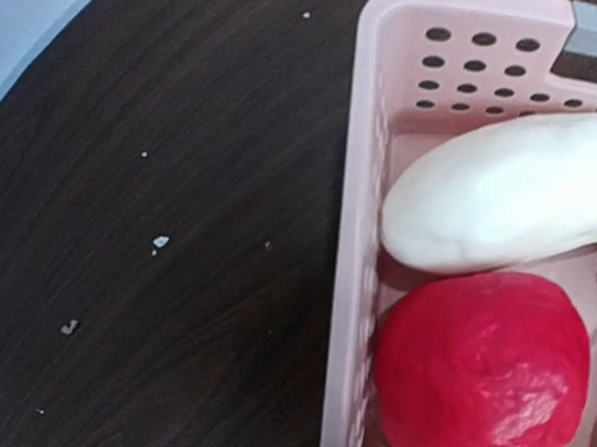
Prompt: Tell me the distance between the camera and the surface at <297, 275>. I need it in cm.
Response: around 18.8 centimeters

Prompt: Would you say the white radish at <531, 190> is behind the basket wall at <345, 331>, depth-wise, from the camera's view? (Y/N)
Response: Y

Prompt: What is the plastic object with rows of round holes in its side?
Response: A pink basket

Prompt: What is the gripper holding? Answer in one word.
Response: Nothing

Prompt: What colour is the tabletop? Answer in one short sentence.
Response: The tabletop is dark brown.

